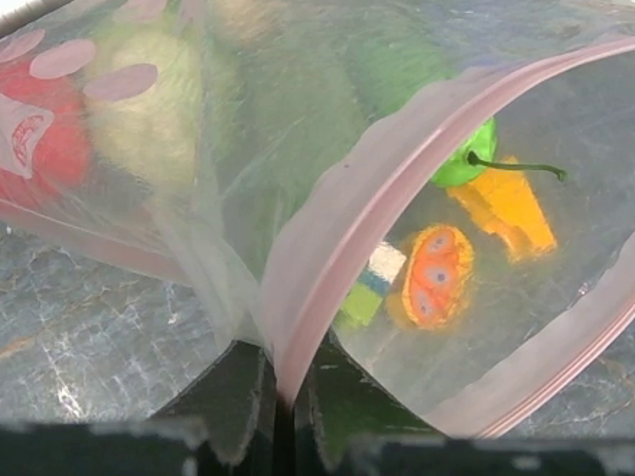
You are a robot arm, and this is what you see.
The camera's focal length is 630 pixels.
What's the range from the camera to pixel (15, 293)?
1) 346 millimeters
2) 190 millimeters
1) 346 millimeters
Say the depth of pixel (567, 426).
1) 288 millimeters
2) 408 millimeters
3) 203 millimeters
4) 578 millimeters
2) 408 millimeters
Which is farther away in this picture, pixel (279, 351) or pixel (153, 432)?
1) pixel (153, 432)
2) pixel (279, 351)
2) pixel (279, 351)
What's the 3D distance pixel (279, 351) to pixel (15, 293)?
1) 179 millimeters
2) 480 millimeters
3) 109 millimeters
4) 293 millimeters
4) 293 millimeters
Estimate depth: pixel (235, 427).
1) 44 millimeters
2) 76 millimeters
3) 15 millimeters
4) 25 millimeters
2) 76 millimeters
